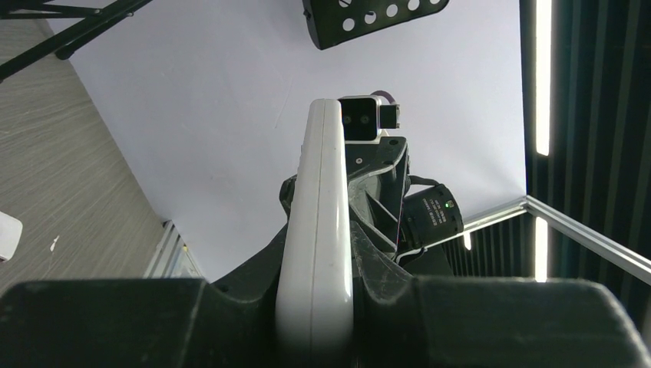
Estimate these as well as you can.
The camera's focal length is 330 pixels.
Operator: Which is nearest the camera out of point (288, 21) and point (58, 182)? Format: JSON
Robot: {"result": "point (58, 182)"}
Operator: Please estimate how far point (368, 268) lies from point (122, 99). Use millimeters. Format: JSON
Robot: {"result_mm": 721}
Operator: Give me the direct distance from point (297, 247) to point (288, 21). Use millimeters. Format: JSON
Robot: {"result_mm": 685}
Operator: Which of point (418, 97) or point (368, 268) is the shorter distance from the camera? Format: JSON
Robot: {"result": "point (368, 268)"}
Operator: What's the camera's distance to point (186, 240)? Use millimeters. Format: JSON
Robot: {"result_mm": 807}
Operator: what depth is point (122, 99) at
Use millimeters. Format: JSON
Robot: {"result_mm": 649}
